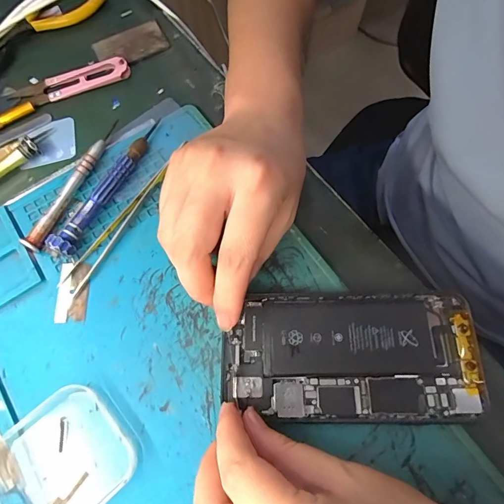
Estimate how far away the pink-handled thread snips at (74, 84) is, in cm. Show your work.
Edge pixels: (9, 99), (129, 65)
Real size across the view: about 10.3 cm
Size in the image = sqrt((129 - 9)^2 + (99 - 65)^2) = 125 px
Focal length: about 360 px
Distance from the camera = focal length * real size / size in the image = 360 * 10.3 / 125 = 29.7 cm
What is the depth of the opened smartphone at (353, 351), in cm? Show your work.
Edge pixels: (221, 358), (480, 358)
Real size across the view: about 15.4 cm
Size in the image = 480 - 221 = 259 px
Distance from the camera = focal length * real size / size in the image = 360 * 15.4 / 259 = 21.4 cm
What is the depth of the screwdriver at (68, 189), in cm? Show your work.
Edge pixels: (117, 121), (24, 246)
Real size across the view: about 11.3 cm
Size in the image = sqrt((117 - 24)^2 + (246 - 121)^2) = 156 px
Distance from the camera = focal length * real size / size in the image = 360 * 11.3 / 156 = 26.1 cm
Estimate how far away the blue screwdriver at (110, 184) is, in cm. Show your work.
Edge pixels: (158, 123), (46, 249)
Real size across the view: about 12.0 cm
Size in the image = sqrt((158 - 46)^2 + (249 - 123)^2) = 169 px
Distance from the camera = focal length * real size / size in the image = 360 * 12.0 / 169 = 25.6 cm
